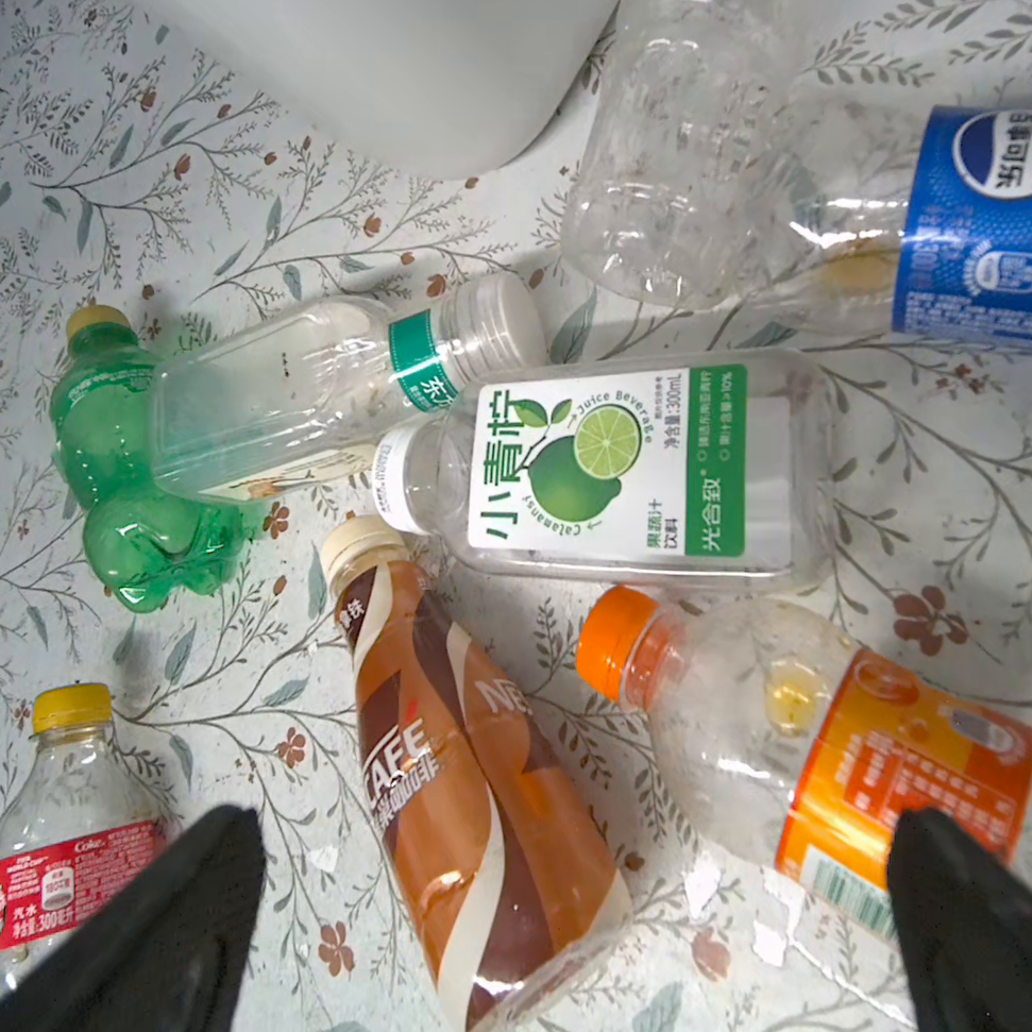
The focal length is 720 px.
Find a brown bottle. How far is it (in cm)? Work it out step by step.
Position in the image: (503, 863)
Opposite edges: (367, 801), (542, 735)
Size in the image = sqrt((542 - 367)^2 + (801 - 735)^2) = 187 px
Real size ≈ 5.5 cm
Distance from the camera = focal length * real size / size in the image = 720 * 5.5 / 187 = 21.2 cm
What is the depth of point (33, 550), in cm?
43.0
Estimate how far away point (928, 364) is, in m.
0.222
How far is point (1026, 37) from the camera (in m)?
0.226
